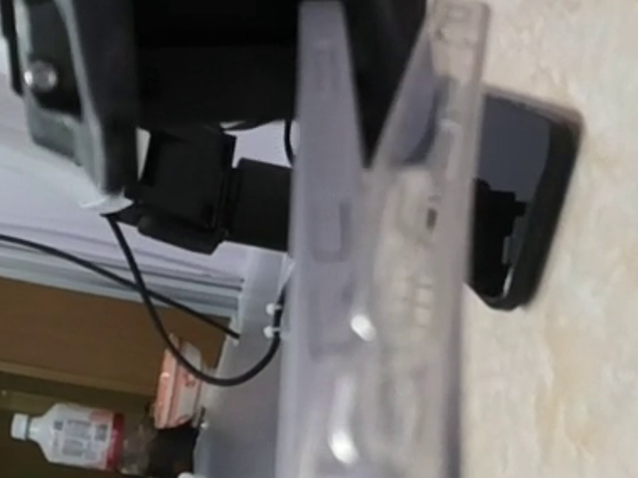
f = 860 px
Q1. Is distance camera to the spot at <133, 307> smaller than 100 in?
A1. Yes.

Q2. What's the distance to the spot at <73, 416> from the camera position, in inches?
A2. 40.4 in.

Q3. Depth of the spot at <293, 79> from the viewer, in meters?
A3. 0.194 m.

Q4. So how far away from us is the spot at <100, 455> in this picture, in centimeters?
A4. 103.0 cm.

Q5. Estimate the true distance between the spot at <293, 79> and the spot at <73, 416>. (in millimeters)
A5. 918 mm.

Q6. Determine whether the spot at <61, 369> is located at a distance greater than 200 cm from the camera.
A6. No.

